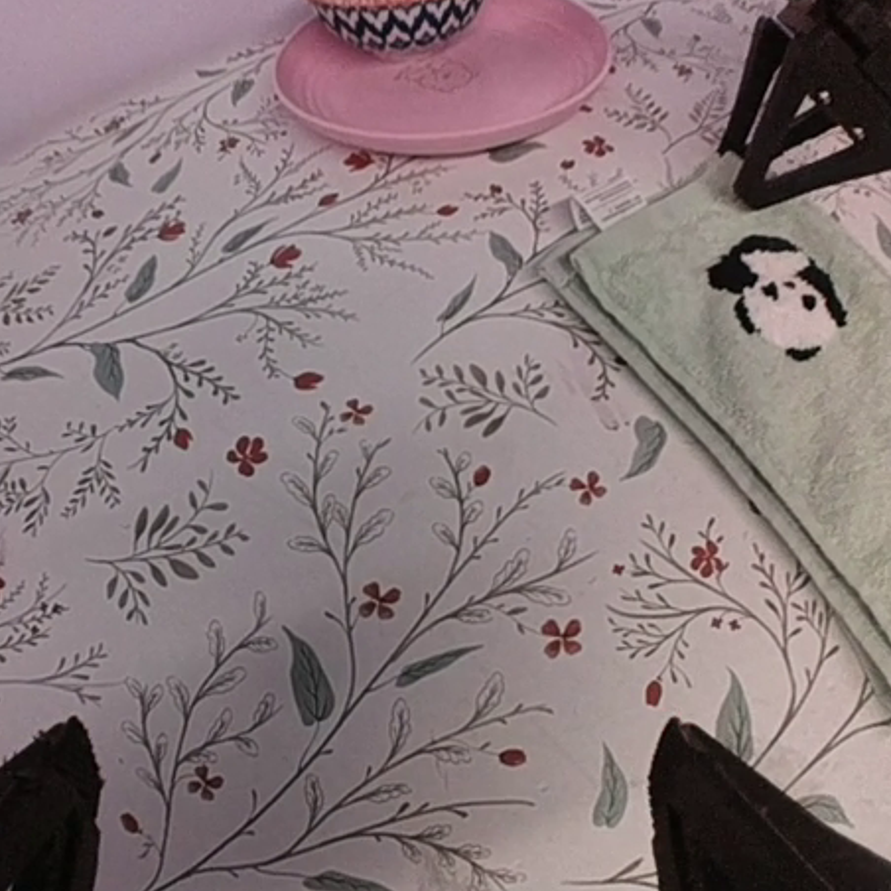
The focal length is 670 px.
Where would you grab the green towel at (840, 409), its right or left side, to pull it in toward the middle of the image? left
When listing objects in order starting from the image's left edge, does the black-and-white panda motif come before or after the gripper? after
